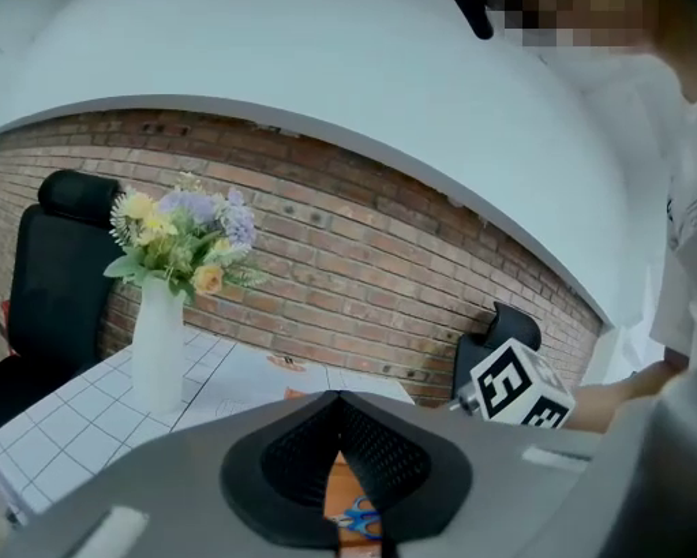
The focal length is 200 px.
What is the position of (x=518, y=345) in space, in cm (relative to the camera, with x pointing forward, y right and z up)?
(15.5, 15.8, -5.9)

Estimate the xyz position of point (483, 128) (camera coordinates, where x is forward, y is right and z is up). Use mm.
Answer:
(557, 467, 517)

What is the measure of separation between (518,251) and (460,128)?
598mm

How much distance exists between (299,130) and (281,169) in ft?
0.426

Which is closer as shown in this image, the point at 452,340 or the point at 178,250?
the point at 178,250

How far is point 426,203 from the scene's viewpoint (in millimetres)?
680

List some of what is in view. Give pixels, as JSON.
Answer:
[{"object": "scissors", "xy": [362, 521]}]

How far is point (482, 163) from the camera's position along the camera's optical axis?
1.843ft

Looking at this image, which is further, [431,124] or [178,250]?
[431,124]

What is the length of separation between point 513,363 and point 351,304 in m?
0.525

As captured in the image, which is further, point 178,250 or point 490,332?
point 490,332

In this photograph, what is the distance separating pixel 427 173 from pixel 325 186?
31.1cm

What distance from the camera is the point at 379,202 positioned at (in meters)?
0.648

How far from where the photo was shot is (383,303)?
26.72 inches

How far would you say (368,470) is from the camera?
7.2 cm

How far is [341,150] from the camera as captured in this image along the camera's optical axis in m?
0.608

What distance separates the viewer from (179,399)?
0.269 meters

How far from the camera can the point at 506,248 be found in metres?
0.774
